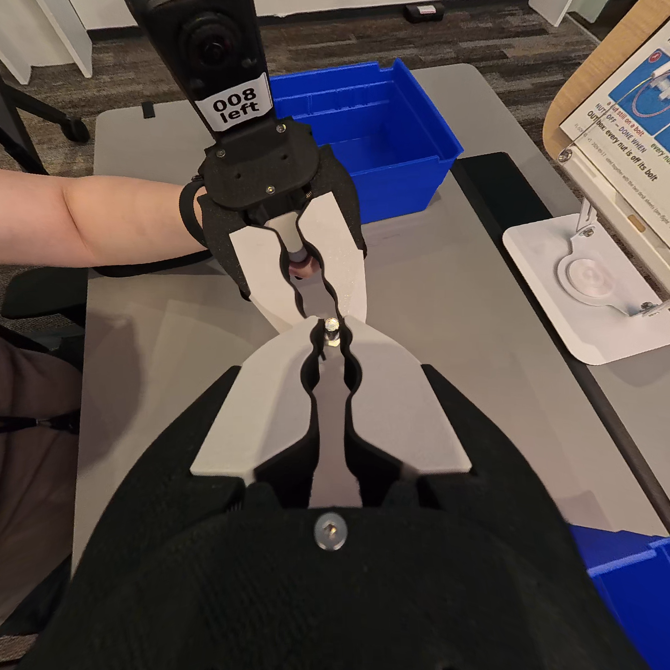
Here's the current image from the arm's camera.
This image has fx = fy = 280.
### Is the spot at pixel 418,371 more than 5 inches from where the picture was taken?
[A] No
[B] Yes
[A]

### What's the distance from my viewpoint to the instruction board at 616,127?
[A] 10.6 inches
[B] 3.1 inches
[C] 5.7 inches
[A]

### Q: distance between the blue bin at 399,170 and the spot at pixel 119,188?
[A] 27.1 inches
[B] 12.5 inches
[B]

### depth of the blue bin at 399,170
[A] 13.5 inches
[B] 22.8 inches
[A]

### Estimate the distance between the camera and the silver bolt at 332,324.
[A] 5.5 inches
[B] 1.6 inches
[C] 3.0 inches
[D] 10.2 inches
[A]

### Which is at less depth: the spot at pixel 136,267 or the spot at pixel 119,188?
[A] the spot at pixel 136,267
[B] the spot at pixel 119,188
[B]

